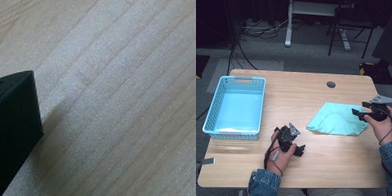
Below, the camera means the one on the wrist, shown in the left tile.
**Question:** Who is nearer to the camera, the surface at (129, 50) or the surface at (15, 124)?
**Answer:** The surface at (15, 124).

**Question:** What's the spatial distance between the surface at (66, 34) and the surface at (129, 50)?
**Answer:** 2.7 cm.

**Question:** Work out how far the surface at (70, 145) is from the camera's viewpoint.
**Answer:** 9.7 cm.

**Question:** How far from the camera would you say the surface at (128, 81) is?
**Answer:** 10.1 cm.

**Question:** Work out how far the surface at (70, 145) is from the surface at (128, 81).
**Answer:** 3.0 cm.

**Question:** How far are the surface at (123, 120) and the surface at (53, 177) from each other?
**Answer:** 2.9 cm.

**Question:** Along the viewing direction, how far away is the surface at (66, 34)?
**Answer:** 11.3 cm.

